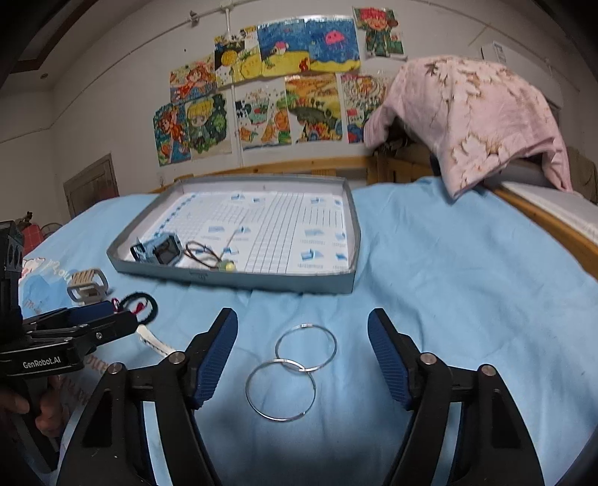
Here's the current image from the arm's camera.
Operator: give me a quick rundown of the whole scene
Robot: A gripper's two dark jaws reach over a light blue cloth with a pair of overlapping metal hoops between them. Behind them is a shallow grey tray with a white patterned bottom and a few small items, and another gripper, held by a hand, is at the left. Colourful children's-style pictures hang on the wall, and a pink floral cloth is draped over something at the right.
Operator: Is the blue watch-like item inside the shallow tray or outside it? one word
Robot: Inside
Operator: What's the depth to the surface at (170, 261) in millimeters? Roughly is fine.
Robot: 270
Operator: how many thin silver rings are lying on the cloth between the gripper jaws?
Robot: Two rings.
